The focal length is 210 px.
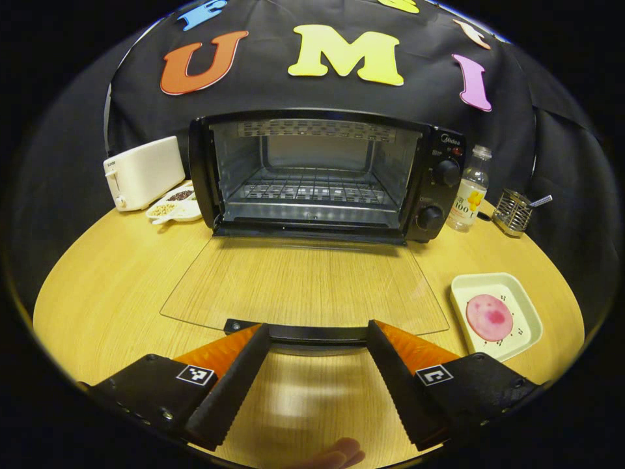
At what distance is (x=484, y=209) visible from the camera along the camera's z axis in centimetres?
42.2

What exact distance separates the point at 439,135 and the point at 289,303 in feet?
0.848

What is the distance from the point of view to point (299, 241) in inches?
11.29

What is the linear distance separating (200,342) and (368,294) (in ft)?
0.593

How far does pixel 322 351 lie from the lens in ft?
0.472

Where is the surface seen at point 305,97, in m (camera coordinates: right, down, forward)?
(-0.024, -0.409, 0.436)

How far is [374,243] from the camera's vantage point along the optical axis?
0.271 m

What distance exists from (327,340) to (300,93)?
1.939 ft

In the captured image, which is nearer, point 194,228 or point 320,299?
point 320,299

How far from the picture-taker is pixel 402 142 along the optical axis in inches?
9.07

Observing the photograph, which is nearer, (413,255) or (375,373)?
(375,373)

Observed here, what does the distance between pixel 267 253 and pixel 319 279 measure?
0.264ft

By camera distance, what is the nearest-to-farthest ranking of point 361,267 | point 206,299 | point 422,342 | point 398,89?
point 422,342
point 206,299
point 361,267
point 398,89

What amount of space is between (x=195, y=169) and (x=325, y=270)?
0.209 m

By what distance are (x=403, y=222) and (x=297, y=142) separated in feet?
1.038

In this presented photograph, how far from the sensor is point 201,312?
0.590 feet

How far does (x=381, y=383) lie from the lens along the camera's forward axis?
12.3 cm

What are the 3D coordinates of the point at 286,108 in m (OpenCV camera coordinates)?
(-0.028, -0.146, 0.176)

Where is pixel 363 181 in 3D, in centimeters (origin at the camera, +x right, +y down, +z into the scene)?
(9.8, -11.7, 38.1)

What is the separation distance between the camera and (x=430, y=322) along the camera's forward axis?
171 millimetres

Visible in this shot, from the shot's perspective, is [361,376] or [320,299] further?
[320,299]

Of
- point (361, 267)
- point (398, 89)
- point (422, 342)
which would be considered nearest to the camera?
point (422, 342)

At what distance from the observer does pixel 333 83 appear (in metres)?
0.410
